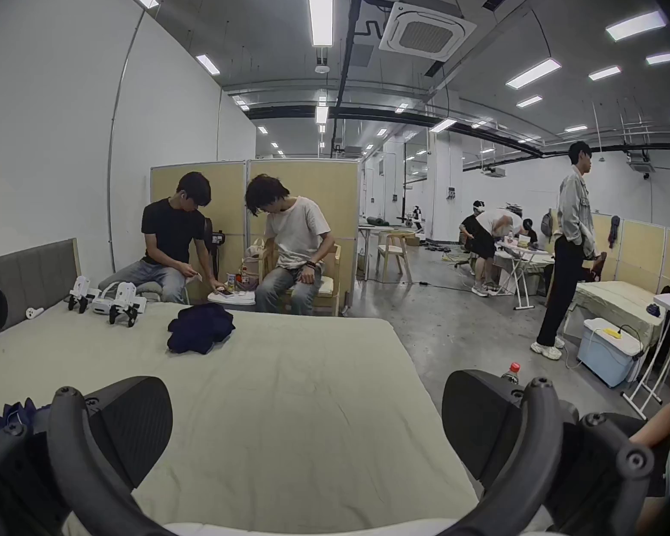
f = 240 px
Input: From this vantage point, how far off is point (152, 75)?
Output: 1451 millimeters
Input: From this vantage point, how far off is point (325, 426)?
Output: 535 millimeters
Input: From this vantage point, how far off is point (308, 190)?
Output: 2016 millimeters
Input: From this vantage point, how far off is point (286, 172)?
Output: 1975 millimeters
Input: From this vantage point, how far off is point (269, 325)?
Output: 1051 millimeters
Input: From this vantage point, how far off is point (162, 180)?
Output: 1819 millimeters
